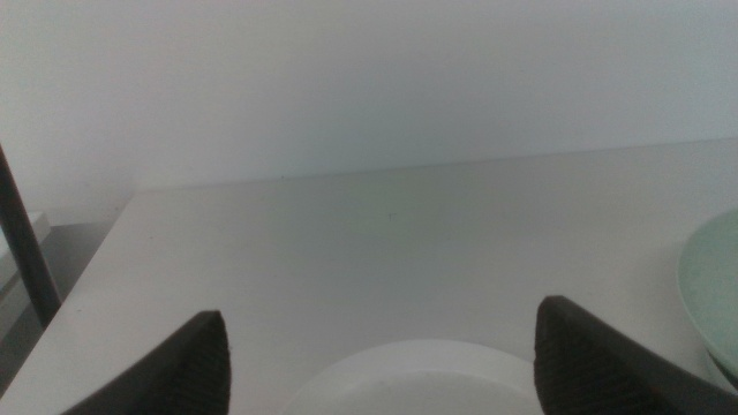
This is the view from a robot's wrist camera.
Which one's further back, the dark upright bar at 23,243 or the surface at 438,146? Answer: Checking the dark upright bar at 23,243 against the surface at 438,146, the farther from the camera turns out to be the surface at 438,146.
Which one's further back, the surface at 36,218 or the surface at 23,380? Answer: Checking the surface at 36,218 against the surface at 23,380, the farther from the camera turns out to be the surface at 36,218.
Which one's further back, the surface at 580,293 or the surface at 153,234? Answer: Checking the surface at 580,293 against the surface at 153,234, the farther from the camera turns out to be the surface at 153,234.
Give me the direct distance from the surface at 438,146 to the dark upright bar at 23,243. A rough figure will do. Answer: The estimated distance from the dark upright bar at 23,243 to the surface at 438,146 is 18 inches.
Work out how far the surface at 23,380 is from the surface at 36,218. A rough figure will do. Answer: The surface at 23,380 and the surface at 36,218 sit about 12 inches from each other.
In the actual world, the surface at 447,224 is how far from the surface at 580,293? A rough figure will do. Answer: The direct distance between the surface at 447,224 and the surface at 580,293 works out to 6 inches.
